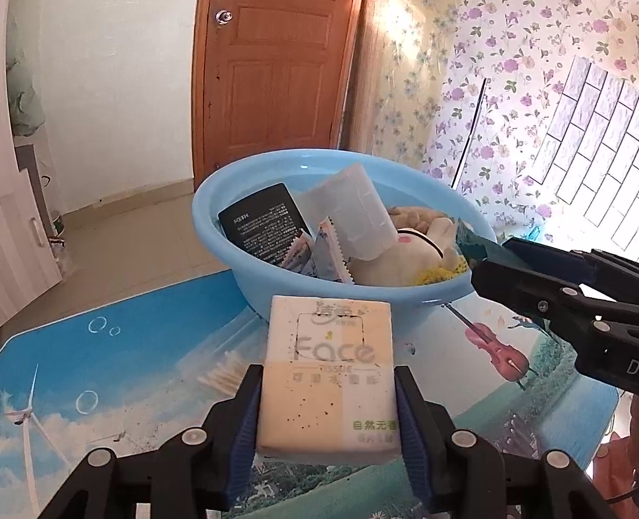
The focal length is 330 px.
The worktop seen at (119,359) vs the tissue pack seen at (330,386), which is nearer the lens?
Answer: tissue pack
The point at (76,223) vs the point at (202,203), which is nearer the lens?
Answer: point at (202,203)
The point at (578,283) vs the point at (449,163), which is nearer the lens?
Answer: point at (578,283)
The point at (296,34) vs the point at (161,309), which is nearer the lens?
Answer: point at (161,309)
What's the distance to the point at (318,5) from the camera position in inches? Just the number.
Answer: 52.8
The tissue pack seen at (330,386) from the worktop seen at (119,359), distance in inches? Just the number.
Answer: 8.3
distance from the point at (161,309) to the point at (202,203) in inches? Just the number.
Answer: 4.2
